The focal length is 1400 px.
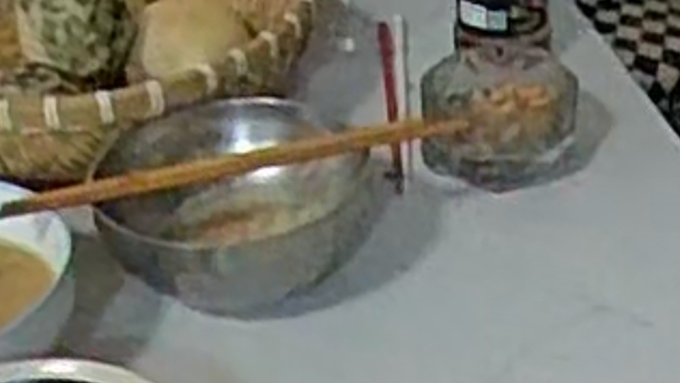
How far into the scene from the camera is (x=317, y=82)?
1261 mm

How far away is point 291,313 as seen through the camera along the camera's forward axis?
0.76 metres

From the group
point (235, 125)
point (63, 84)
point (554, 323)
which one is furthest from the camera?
point (63, 84)

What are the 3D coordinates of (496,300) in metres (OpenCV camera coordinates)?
(0.086, 0.060, 0.767)

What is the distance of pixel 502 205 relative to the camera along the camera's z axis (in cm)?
85.6

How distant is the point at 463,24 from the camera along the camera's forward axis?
0.97m

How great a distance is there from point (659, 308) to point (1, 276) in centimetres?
35.4

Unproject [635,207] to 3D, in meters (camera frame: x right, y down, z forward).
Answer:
(0.179, 0.010, 0.838)

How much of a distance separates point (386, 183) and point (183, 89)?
0.14 metres

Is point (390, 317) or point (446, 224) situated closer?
point (390, 317)

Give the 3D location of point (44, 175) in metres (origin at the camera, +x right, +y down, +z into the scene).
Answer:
(-0.177, -0.010, 0.842)

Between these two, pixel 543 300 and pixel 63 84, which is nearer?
pixel 543 300

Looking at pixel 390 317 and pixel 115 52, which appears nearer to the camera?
pixel 390 317

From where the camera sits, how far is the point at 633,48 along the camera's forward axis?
66.16 inches

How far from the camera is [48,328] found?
72.4 cm

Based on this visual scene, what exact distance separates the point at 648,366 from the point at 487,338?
85 mm

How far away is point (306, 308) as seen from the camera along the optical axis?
76.4 centimetres

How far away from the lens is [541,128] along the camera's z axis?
853mm

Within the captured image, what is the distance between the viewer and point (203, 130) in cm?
82.3

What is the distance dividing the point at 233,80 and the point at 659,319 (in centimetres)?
28.9

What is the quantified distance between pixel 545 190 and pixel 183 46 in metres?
0.27

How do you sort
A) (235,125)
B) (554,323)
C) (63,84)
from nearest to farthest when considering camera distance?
(554,323)
(235,125)
(63,84)

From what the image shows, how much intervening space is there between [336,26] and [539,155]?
1.355 ft
